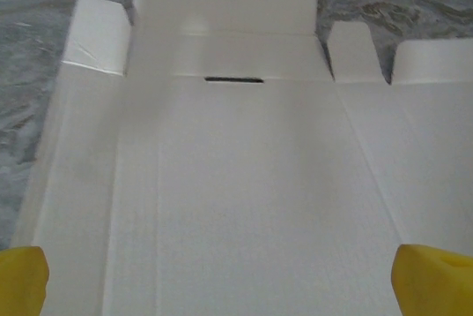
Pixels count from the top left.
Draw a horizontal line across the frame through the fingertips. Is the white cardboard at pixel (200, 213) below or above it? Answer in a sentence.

The white cardboard at pixel (200, 213) appears above the fingertips in the frame.

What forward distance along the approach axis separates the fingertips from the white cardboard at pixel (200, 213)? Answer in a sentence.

The axial distance from the jaws to the white cardboard at pixel (200, 213) is 7.3 centimeters.

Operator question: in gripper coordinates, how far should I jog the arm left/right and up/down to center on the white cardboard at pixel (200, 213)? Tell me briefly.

You'd move 0.9 centimeters left and 3.9 centimeters down.

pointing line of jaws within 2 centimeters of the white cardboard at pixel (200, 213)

No

